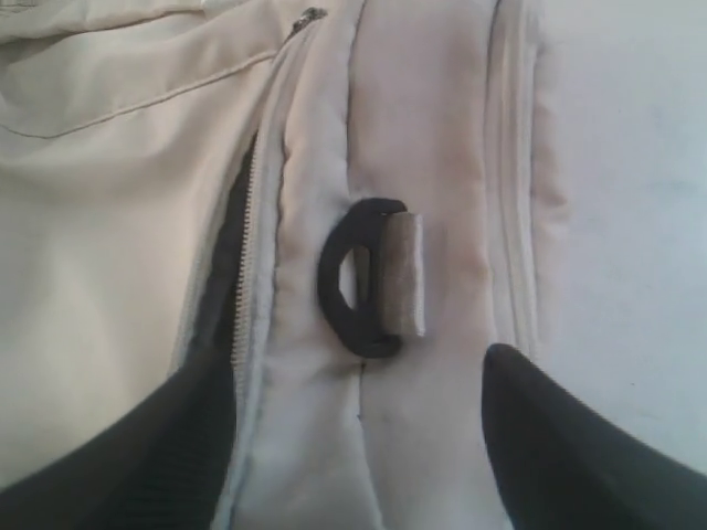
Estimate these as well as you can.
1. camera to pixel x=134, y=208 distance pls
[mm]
Around 322mm.
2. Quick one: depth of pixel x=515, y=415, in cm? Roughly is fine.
Around 10cm.
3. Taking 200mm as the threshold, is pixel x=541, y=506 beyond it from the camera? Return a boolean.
False
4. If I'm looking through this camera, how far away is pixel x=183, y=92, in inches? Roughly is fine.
Around 13in.
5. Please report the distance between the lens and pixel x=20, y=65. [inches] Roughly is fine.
Around 14in.
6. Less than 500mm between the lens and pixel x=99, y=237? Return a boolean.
True
